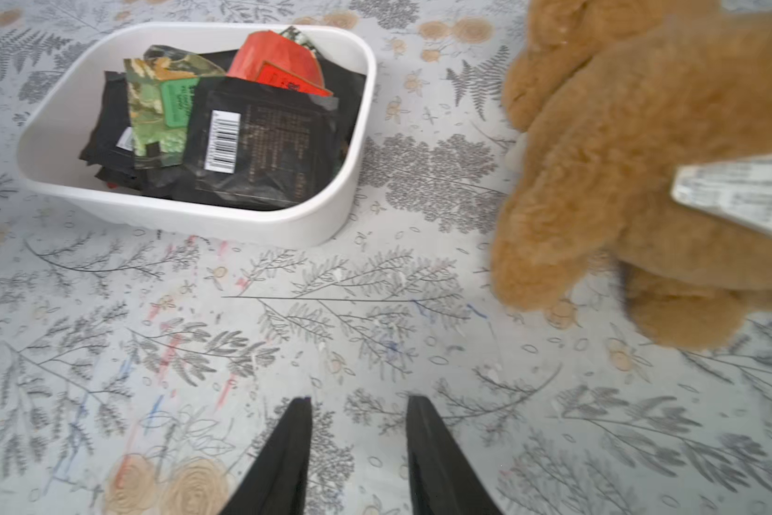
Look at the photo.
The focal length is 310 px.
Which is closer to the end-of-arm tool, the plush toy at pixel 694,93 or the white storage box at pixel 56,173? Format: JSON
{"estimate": "plush toy"}
